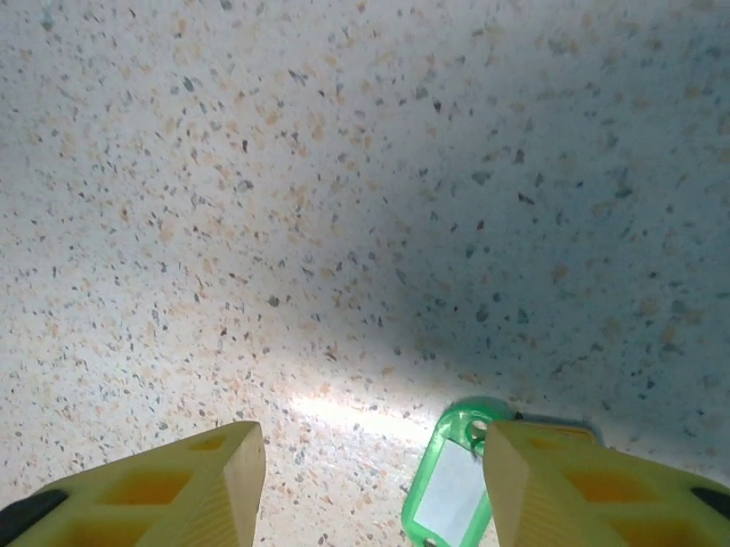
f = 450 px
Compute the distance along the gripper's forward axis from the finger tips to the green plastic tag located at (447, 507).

0.013 m

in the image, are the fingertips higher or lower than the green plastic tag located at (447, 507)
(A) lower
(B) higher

B

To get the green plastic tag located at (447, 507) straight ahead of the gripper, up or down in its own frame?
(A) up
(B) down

B

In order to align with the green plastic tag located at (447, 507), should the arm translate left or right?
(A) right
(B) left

A

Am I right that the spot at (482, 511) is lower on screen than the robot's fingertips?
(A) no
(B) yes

B

